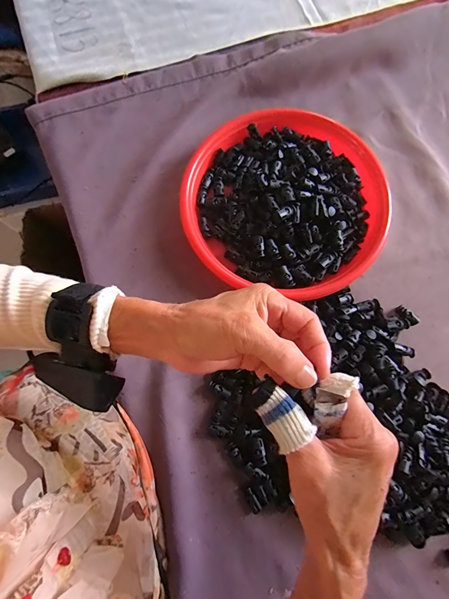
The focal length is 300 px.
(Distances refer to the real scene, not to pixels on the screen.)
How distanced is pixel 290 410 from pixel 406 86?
0.497 meters

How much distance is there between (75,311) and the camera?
226 mm

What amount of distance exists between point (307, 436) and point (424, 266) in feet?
1.032

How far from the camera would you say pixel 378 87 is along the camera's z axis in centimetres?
43.4

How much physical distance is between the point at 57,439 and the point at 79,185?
12.53 inches

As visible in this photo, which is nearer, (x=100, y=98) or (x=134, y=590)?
(x=134, y=590)

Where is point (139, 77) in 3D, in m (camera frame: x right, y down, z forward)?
(-0.126, -0.329, 0.452)

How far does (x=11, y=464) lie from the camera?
22.3cm

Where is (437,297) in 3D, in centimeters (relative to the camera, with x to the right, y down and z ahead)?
(26.4, -0.3, 37.8)

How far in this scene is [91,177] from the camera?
0.418 meters

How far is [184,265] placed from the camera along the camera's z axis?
15.83 inches

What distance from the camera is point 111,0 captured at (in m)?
0.491

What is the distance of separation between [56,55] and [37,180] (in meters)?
0.314

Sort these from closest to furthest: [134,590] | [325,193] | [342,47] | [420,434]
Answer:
[134,590]
[420,434]
[325,193]
[342,47]

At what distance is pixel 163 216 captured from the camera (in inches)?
15.95

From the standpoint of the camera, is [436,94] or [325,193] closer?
[325,193]

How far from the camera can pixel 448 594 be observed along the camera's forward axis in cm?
31.2

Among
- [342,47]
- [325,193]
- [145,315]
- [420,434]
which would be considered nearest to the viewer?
[145,315]

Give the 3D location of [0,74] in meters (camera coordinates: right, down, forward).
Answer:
(-0.580, -0.583, 0.790)

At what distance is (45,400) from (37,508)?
13.7 centimetres

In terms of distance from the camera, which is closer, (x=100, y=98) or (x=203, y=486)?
(x=203, y=486)

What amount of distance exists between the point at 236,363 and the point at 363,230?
263 mm

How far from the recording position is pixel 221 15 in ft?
1.588
